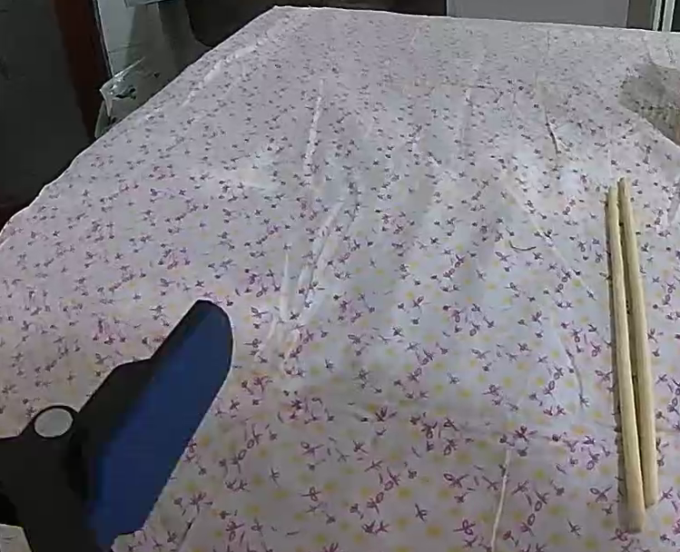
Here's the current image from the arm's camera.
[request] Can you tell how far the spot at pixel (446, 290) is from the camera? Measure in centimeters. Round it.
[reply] 27 centimeters
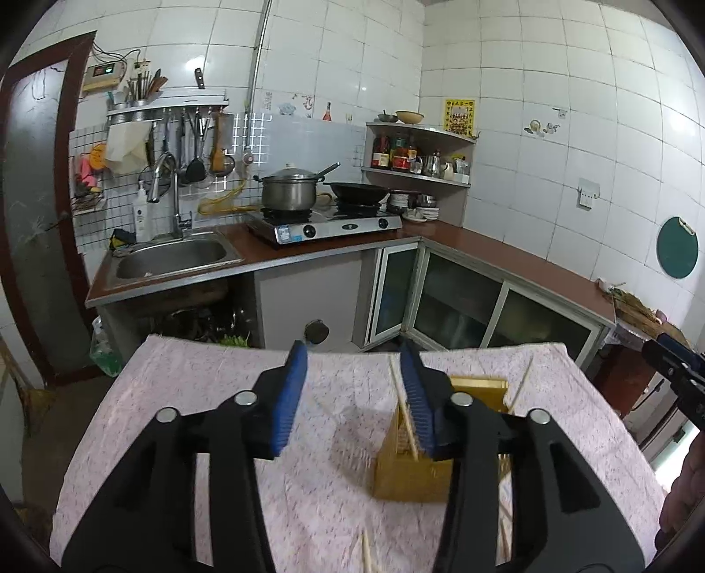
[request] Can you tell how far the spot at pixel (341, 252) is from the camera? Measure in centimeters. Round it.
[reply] 111 centimeters
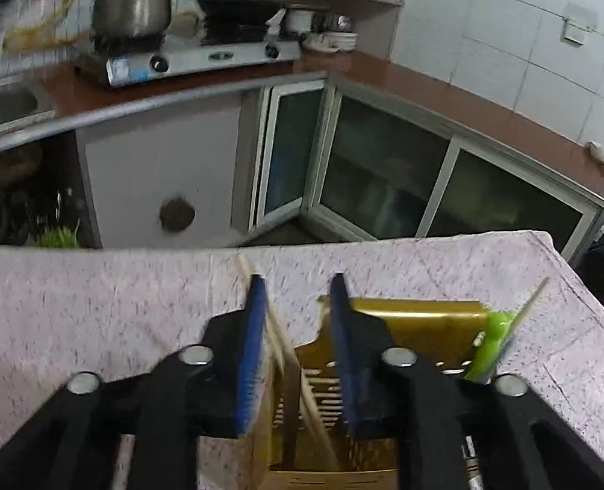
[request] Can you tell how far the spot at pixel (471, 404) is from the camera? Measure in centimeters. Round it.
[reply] 7 centimeters
